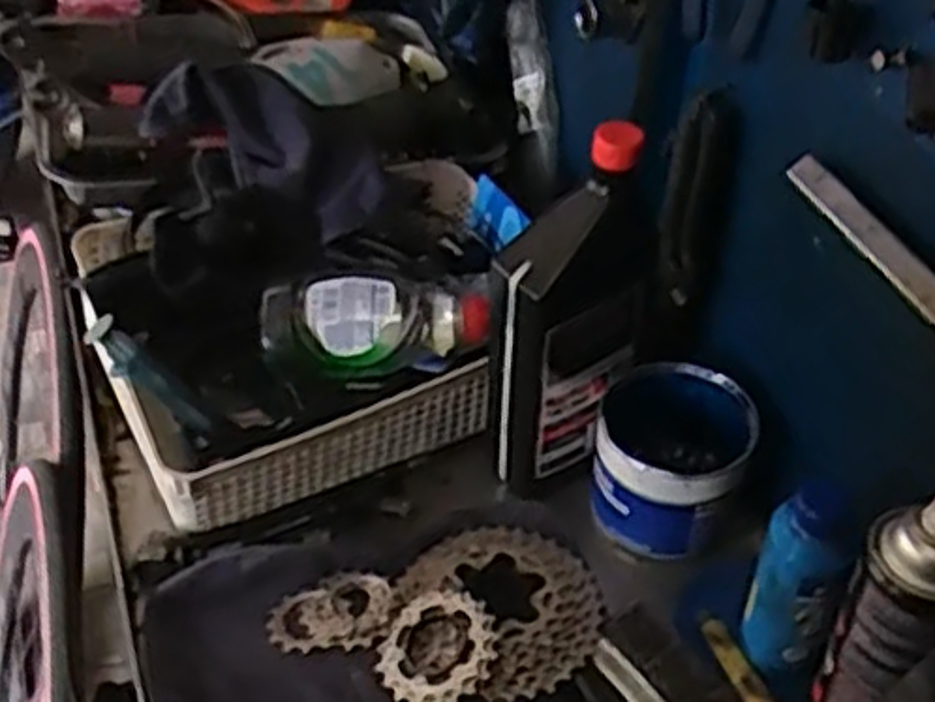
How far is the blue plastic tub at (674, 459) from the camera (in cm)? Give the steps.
Edge pixels: (674, 362), (674, 559)
Physical span ≈ 13.2 cm
Span in the image = 559 − 362 = 197 px
Focal length ≈ 1150 px
Depth = focal length × physical span / span in the image = 1150 × 13.2 / 197 = 77.1 cm
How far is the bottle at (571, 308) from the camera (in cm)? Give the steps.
Edge pixels: (595, 125), (585, 458)
Physical span ≈ 21.5 cm
Span in the image = √((595 − 585)² + (458 − 125)²) = 333 px
Depth = focal length × physical span / span in the image = 1150 × 21.5 / 333 = 74.2 cm
